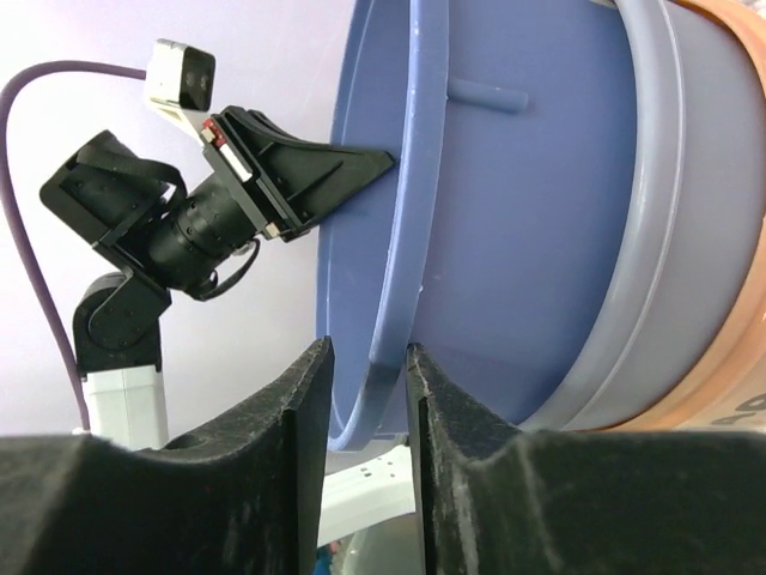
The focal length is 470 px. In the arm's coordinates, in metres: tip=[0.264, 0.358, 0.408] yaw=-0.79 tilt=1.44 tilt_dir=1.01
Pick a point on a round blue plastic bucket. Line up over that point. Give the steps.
Round blue plastic bucket: at (474, 254)
Where the gripper would land: (470, 368)
Gap right in the image ≈ 0.027 m
Gap up in the image ≈ 0.028 m
Image right, in the arm's axes = (cos(yaw), sin(yaw)) = (cos(-0.79), sin(-0.79)) = (0.704, -0.710)
Image up, in the arm's axes = (-sin(yaw), cos(yaw)) = (0.710, 0.704)
Move = gap right · image right + gap up · image up = 0.027 · (0.704, -0.710) + 0.028 · (0.710, 0.704) = (0.039, 0.001) m
Target = tip + move = (0.264, 0.358) + (0.039, 0.001) = (0.303, 0.359) m
Length of the move = √(0.039² + 0.001²) = 0.039 m
Lined up already (within 0.02 m)? 0.039 ≥ 0.02, so no
